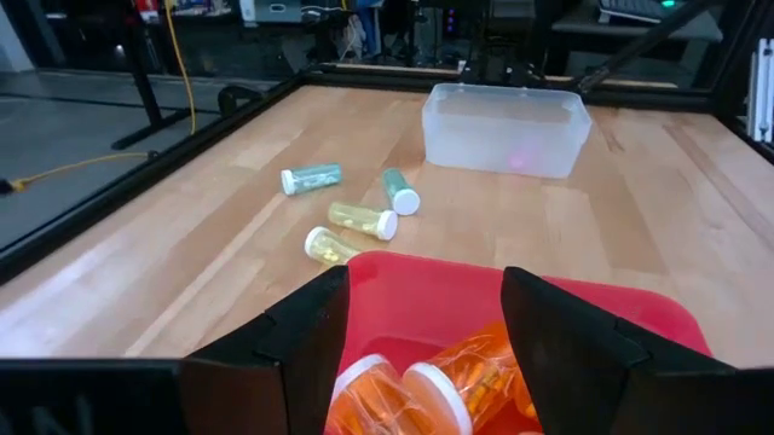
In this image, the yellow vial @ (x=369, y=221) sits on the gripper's left.
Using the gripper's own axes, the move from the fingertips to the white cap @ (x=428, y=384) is 0.8 cm to the right, 8.2 cm down and 5.2 cm forward.
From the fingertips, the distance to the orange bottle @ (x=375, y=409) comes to 10.0 cm.
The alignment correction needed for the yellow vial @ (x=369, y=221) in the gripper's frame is 3.0 cm to the left and 6.5 cm down.
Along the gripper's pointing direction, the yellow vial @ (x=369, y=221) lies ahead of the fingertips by 23.4 cm.
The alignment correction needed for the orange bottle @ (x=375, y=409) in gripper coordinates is 1.7 cm to the left and 8.8 cm down.
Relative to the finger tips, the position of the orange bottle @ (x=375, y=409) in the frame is lower.
